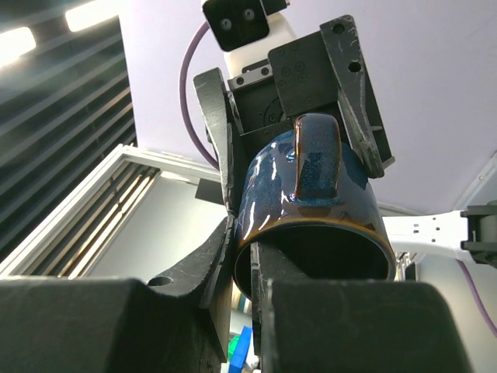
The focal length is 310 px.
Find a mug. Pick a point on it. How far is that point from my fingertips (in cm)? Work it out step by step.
Where the fingertips would meet: at (243, 222), depth ≈ 14.9 cm
Mug: at (309, 201), depth ≈ 11.0 cm
Forward = object depth - fingertip depth = 11.0 - 14.9 = -3.9 cm
Right of the fingertips ≈ 2.5 cm
Down from the fingertips ≈ -1.2 cm
Straight-line distance = √(forward² + right² + down²) = √((-3.9)² + 2.5² + (-1.2)²) = 4.8 cm
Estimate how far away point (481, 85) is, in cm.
56.6
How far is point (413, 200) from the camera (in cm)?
78.3
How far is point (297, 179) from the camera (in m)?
0.109
